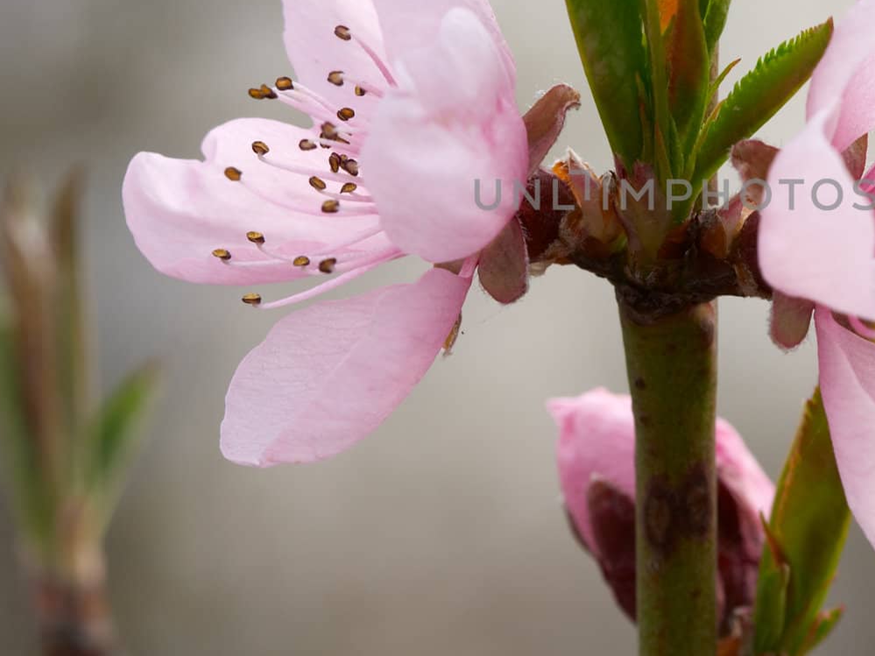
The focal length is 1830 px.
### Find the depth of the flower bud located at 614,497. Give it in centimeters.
Roughly 10.5 cm.

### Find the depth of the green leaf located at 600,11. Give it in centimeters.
Roughly 9.0 cm.

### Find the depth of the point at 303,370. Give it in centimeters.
Roughly 9.4 cm.

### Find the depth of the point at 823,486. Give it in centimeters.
Roughly 10.0 cm.

